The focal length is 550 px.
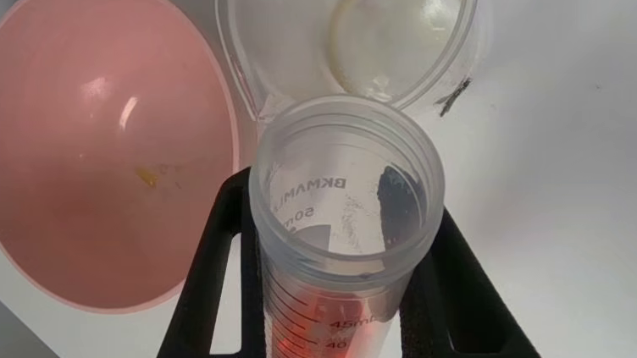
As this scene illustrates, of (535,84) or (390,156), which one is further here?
(535,84)

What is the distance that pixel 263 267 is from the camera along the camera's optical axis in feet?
0.337

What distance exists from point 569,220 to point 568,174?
0.068ft

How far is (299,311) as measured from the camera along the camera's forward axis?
0.104m

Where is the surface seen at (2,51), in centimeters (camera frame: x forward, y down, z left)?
(25.3, -6.1, 15.1)

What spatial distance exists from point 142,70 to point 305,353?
221mm

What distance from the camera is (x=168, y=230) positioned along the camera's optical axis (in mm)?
299

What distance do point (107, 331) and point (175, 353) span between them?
297 mm

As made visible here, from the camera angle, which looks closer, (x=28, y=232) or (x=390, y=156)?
(x=390, y=156)

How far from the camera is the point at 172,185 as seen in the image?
0.305m

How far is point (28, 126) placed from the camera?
279 mm

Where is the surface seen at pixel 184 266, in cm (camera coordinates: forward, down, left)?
(27.0, 4.4, 6.8)

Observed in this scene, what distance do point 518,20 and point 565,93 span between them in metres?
0.038

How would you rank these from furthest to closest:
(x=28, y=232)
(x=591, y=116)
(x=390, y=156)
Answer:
(x=28, y=232), (x=591, y=116), (x=390, y=156)

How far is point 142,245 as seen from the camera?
0.962 ft

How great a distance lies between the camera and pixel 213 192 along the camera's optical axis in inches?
11.68

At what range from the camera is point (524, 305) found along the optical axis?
0.264 metres

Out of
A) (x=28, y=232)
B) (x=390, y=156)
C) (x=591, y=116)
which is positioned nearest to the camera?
(x=390, y=156)

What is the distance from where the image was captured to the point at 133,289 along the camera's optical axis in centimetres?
25.3

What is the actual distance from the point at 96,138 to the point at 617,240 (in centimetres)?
26.8

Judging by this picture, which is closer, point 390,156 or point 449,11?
point 390,156

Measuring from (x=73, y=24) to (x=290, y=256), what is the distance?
0.223 metres

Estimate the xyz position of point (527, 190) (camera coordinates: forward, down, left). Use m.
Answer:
(0.259, 0.006, -0.096)
